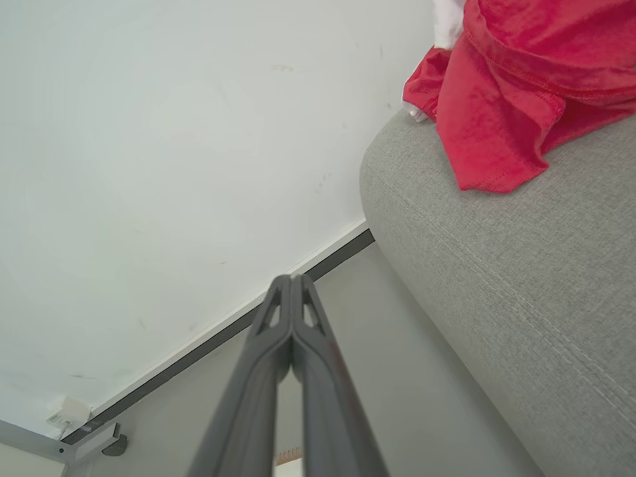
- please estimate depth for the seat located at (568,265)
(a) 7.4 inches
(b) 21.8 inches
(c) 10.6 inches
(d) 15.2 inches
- a
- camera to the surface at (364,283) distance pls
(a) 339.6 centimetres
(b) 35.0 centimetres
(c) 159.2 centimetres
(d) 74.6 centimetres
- d
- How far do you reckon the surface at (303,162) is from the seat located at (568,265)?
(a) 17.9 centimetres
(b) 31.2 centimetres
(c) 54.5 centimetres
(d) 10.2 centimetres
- c
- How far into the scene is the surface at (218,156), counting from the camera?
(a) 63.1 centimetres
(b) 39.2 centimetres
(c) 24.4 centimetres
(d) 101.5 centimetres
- a
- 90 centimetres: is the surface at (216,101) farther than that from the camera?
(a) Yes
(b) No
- b
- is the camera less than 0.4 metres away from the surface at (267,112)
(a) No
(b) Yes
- a
